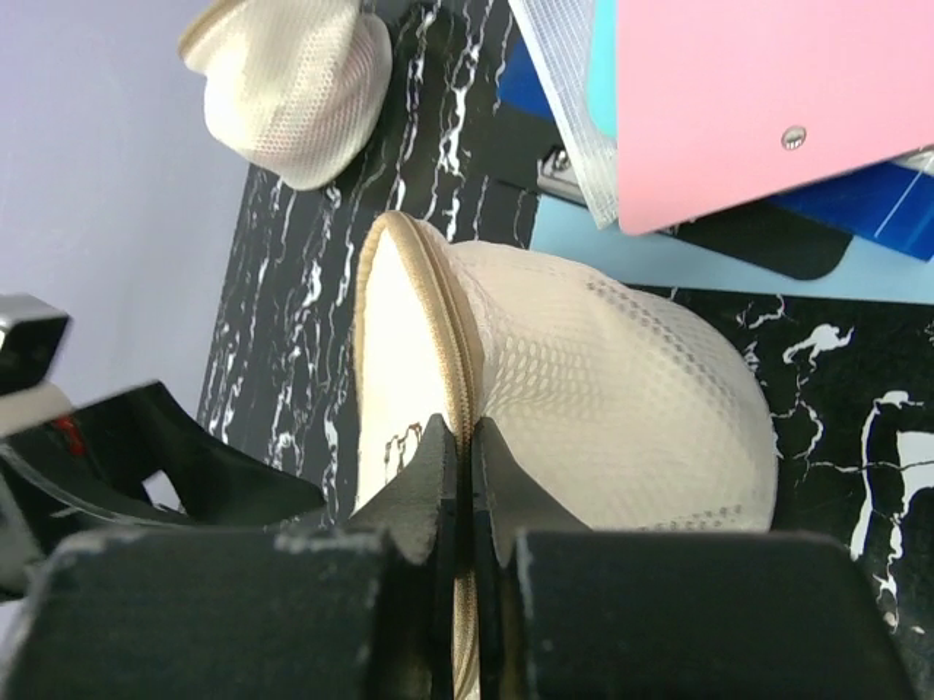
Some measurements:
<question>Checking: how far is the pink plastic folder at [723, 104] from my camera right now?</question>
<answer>21.9cm</answer>
